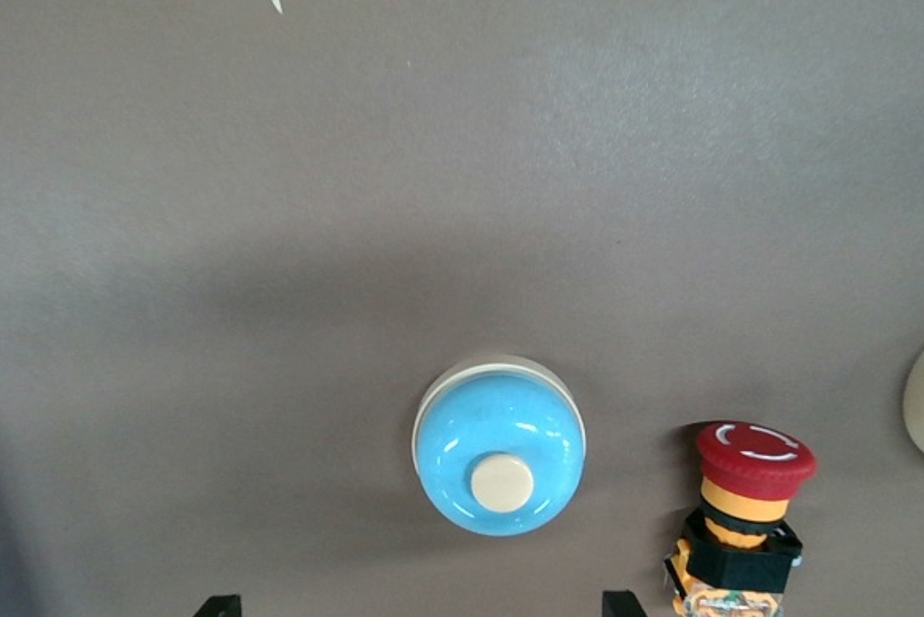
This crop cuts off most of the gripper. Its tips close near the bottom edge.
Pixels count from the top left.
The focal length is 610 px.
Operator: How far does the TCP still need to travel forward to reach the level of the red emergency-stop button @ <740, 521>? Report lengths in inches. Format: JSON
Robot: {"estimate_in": 1.8}
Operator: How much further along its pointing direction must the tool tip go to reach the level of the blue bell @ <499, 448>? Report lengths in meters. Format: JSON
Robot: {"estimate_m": 0.037}
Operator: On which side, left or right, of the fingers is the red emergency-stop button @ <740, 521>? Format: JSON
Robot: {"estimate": "right"}
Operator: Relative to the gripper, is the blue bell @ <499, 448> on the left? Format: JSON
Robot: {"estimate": false}
